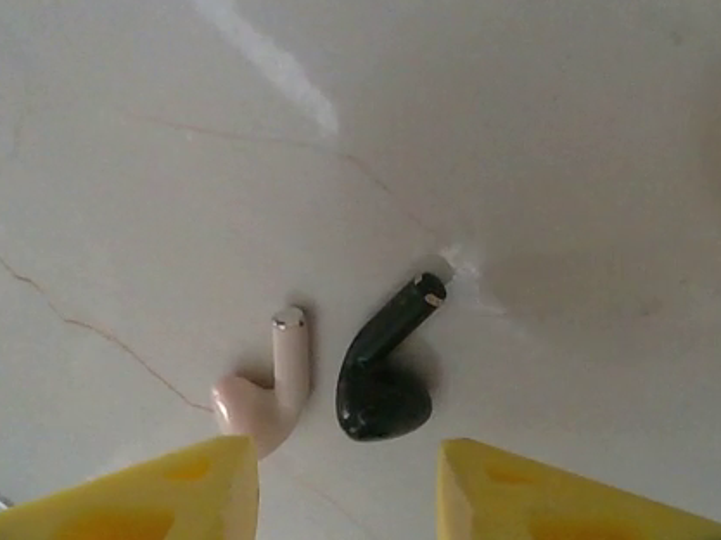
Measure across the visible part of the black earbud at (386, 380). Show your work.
Physical span: about 2.6 cm
Endpoints: (379, 437), (397, 293)
Span in pixels = sqrt((397 - 379)^2 + (437 - 293)^2) = 145 px
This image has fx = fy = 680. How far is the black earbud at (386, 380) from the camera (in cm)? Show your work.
Depth = focal length * physical span / span in pixels = 680 * 2.6 / 145 = 12.2 cm
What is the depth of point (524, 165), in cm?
9.8
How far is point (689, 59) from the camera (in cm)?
8.6
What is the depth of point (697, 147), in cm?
9.0
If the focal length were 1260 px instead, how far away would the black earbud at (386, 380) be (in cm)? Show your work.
Depth = focal length * physical span / span in pixels = 1260 * 2.6 / 145 = 22.6 cm
